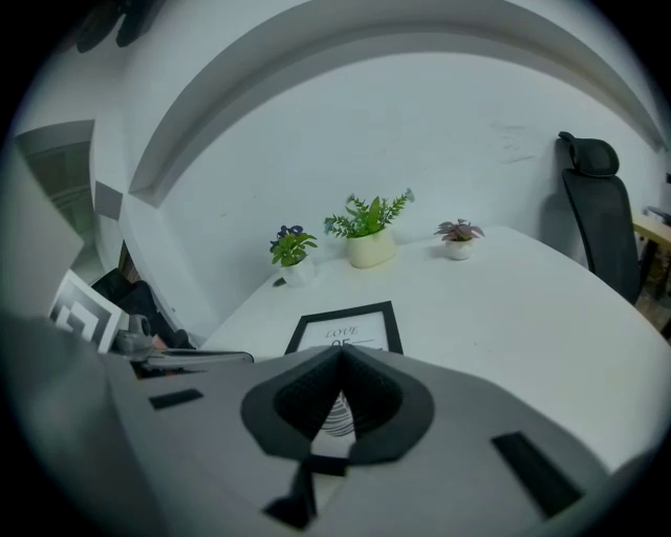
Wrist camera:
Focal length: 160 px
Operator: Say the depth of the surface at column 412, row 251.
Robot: 39.9 cm
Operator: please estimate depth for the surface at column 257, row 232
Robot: 54.6 cm
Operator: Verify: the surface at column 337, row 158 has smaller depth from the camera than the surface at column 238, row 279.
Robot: Yes
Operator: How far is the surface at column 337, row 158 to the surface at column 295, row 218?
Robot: 22.8 cm
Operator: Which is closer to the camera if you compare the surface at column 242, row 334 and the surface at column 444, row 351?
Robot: The surface at column 444, row 351
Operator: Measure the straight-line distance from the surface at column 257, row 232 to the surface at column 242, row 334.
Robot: 38.8 cm
